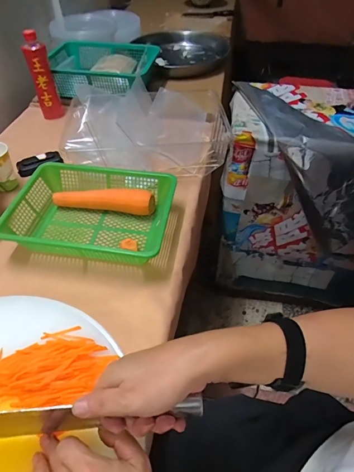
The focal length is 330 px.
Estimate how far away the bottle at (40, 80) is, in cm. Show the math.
Edge pixels: (27, 29), (56, 118)
True size: about 26.5 cm
Size in the image = sqrt((56 - 27)^2 + (118 - 29)^2) = 94 px
Distance from the camera = focal length * true size / size in the image = 330 * 26.5 / 94 = 93.0 cm
